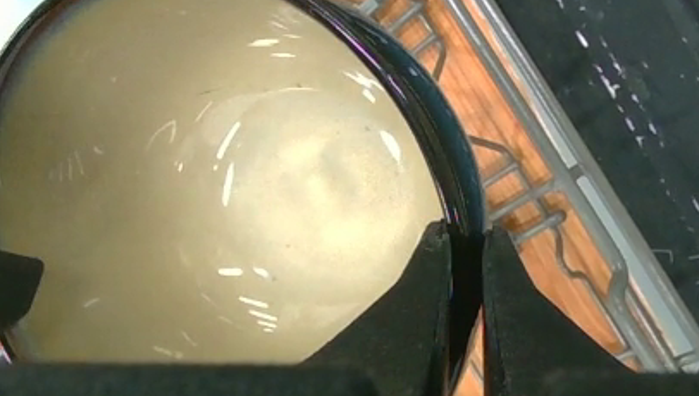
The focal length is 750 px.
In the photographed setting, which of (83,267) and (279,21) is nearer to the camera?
(279,21)

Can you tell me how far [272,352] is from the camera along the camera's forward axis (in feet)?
0.658

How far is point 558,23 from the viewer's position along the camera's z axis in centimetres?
30.6

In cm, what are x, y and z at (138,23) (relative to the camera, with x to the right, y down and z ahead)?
(-4.5, -3.8, 16.8)

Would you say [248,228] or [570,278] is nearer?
[248,228]

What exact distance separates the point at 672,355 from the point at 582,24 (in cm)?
15.2

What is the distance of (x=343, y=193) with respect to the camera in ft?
0.604

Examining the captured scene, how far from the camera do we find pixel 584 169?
1.032ft

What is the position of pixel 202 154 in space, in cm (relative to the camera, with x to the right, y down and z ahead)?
(-3.6, -1.1, 19.4)

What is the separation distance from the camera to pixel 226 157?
0.635 feet

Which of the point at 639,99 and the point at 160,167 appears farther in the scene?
the point at 639,99

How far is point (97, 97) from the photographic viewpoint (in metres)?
0.182

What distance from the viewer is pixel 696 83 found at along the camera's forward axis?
0.902 ft

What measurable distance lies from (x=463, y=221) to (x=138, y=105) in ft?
0.301

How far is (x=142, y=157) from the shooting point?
0.194 metres

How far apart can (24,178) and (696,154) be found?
0.776 ft
